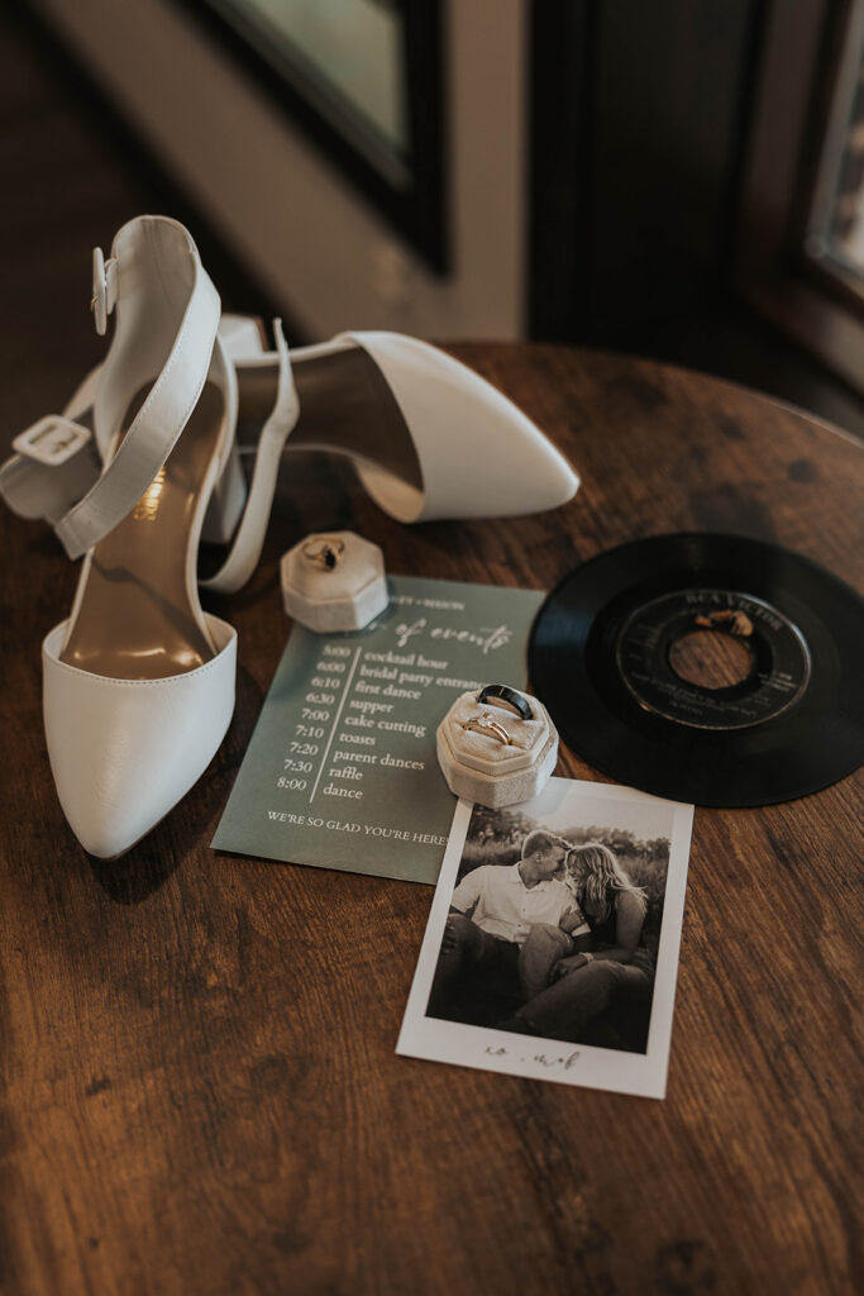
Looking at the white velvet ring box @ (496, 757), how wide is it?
4.3 cm or so.
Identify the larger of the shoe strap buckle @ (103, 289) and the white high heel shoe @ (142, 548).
the white high heel shoe
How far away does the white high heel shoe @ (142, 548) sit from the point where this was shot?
Its depth is about 72.0 cm.
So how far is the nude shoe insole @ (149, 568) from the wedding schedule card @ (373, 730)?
Estimated: 11.4 cm.
